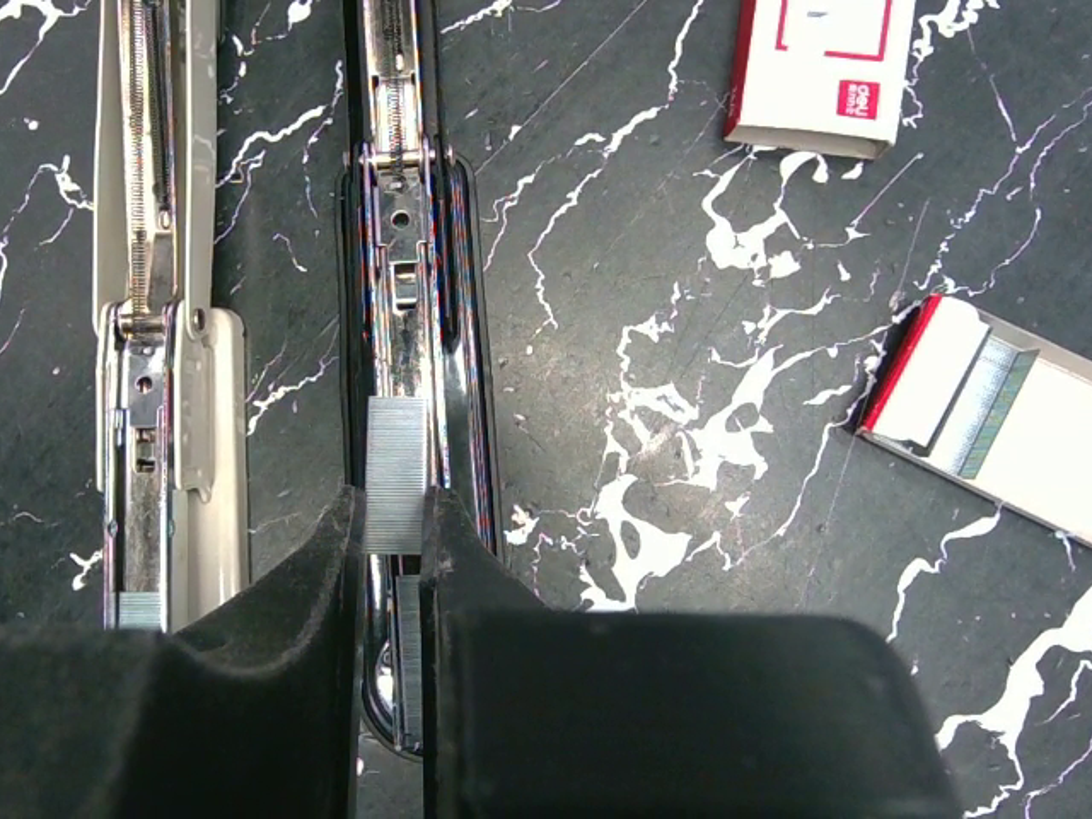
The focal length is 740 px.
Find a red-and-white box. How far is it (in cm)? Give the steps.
Location: (821, 60)
Opposite edges: (736, 60), (905, 81)
Size in the image = sqrt((905 - 736)^2 + (81 - 60)^2) = 170 px
Actual size ≈ 4.1 cm
Depth = focal length * actual size / size in the image = 740 * 4.1 / 170 = 17.8 cm
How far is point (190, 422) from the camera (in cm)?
17.9
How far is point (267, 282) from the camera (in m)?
0.20
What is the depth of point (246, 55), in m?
0.20
